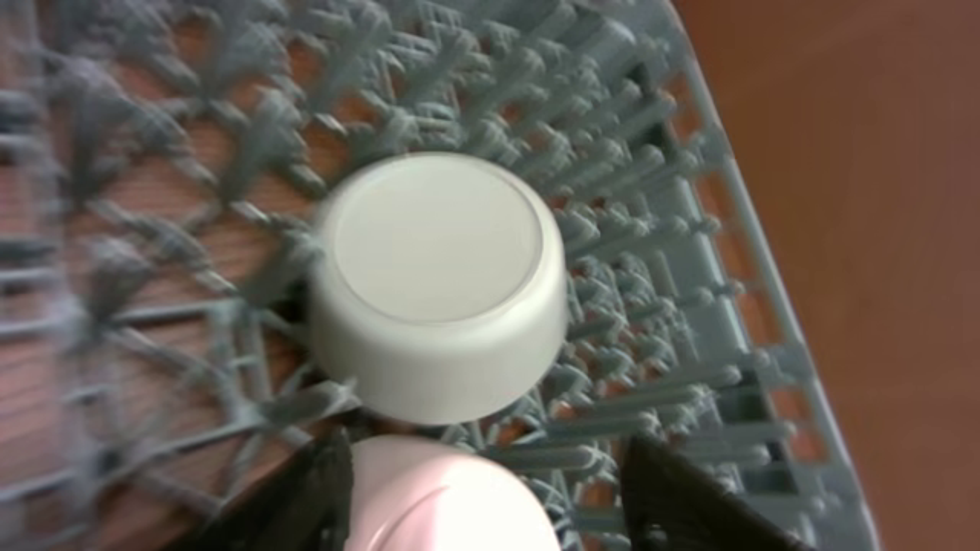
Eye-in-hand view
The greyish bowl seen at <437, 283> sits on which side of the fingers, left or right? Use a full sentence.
Relative to my fingers, the greyish bowl seen at <437, 283> is on my left.
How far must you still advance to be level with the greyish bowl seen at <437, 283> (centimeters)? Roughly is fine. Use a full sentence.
For the fingertips to be even with the greyish bowl seen at <437, 283>, the arm must advance 9 cm.
